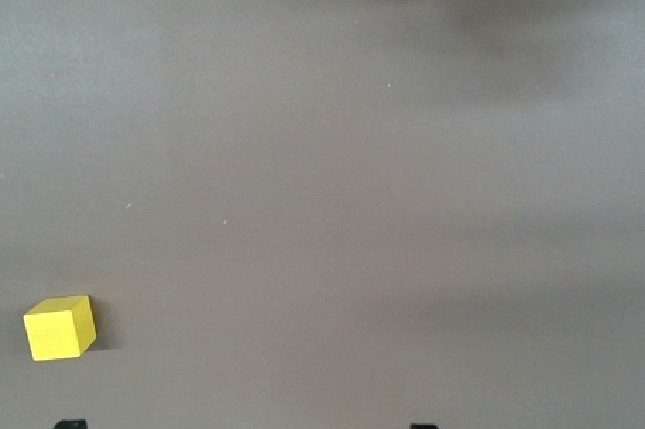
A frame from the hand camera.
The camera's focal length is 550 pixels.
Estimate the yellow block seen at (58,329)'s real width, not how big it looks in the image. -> It measures about 6.6 cm.
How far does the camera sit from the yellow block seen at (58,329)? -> The depth is 53.3 cm.
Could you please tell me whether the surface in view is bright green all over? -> No, it's greyish brown.
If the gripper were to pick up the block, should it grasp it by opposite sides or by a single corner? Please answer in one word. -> Sides
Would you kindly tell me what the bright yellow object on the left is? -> It is a small cube-shaped block.
